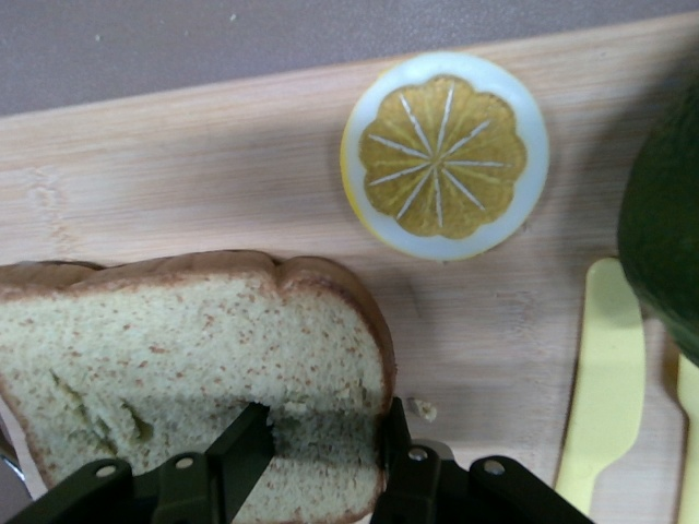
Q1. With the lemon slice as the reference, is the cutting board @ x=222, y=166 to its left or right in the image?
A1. Left

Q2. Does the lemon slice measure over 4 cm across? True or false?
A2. True

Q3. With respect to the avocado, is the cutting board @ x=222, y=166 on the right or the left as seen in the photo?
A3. Left

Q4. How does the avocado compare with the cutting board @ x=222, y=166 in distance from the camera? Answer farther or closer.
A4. Closer

